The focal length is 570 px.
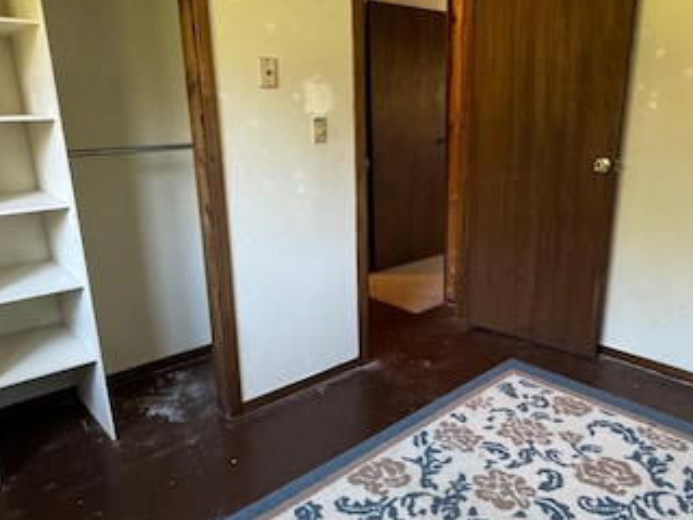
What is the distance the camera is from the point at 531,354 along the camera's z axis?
289 cm

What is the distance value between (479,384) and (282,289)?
999mm

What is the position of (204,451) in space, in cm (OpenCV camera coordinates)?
(-52, 73, 220)

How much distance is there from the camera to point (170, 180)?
9.08 feet

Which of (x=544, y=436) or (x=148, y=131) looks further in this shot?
(x=148, y=131)

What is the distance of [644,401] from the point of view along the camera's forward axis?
2352 mm

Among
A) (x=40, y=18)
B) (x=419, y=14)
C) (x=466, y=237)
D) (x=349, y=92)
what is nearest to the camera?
(x=40, y=18)

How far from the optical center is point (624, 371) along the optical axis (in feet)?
8.65

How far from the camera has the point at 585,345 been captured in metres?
2.77

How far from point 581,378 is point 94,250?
7.52ft

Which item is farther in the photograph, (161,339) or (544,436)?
(161,339)

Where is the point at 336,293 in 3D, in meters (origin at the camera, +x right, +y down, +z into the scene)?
(-0.03, 0.16, 2.66)

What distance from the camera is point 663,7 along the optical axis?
231 centimetres

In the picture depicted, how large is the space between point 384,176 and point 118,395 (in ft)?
8.04

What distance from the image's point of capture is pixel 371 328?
10.9 ft

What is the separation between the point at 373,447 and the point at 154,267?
137 centimetres

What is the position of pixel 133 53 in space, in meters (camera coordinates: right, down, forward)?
(-0.90, -0.89, 2.57)

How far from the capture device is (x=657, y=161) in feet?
8.03

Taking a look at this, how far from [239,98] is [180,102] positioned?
67 cm

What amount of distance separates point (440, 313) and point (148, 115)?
1.97m

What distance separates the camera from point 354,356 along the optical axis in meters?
2.80

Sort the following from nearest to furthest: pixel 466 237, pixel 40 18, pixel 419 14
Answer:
1. pixel 40 18
2. pixel 466 237
3. pixel 419 14
